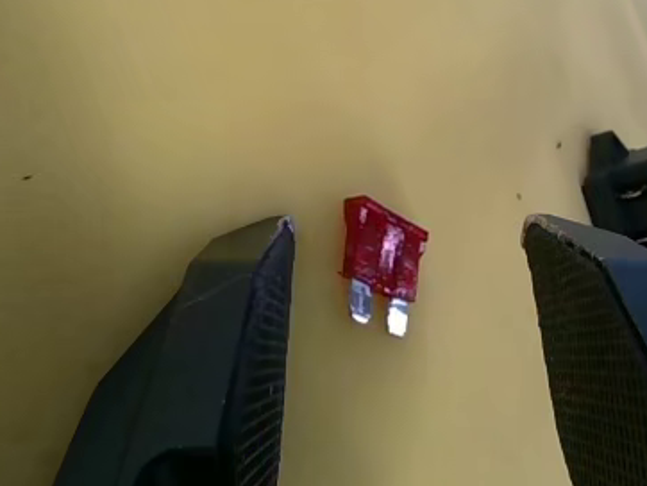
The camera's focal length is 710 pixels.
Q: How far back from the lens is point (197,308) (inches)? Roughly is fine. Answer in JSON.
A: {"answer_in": 3}
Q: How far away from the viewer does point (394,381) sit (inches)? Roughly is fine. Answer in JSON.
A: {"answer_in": 4}
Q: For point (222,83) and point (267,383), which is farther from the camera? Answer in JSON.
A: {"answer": "point (222,83)"}
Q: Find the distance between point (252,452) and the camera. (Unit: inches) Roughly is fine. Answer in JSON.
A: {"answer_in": 3}
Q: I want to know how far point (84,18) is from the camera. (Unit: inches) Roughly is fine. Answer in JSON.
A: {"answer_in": 3}
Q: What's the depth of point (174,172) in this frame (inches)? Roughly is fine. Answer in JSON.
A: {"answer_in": 4}
